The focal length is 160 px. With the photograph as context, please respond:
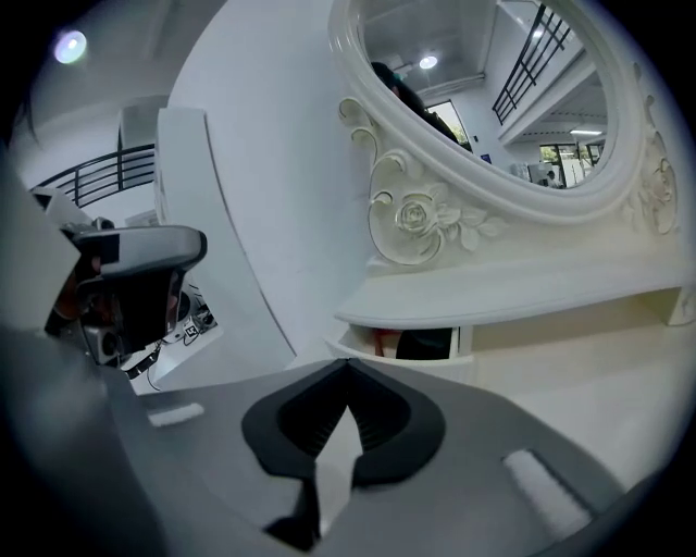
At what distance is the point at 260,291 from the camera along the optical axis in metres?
0.74

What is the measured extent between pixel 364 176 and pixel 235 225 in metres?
0.65

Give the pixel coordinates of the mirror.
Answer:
(491,98)

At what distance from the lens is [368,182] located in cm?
29.5

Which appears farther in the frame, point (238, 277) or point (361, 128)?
point (238, 277)

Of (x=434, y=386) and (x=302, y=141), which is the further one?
(x=302, y=141)

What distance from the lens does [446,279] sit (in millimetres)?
220

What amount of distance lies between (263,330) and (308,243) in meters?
0.54

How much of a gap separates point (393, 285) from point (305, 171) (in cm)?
34.2

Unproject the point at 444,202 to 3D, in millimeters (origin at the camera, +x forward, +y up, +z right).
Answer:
(205, 108, 138)

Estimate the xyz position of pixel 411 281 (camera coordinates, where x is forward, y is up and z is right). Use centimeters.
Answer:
(25.6, -0.6, 10.3)

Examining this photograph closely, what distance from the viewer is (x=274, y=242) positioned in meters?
0.53

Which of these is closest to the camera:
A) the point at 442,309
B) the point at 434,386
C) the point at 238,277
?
the point at 434,386

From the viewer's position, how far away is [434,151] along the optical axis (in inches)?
6.76

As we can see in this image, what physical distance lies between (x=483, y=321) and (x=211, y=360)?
849 mm

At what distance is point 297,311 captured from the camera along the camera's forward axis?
2.085 feet

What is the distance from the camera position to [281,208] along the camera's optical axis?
450mm

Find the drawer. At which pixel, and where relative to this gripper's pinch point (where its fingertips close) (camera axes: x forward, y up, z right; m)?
(419,346), offset (0.075, -0.031, 0.093)

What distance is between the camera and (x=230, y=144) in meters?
0.45
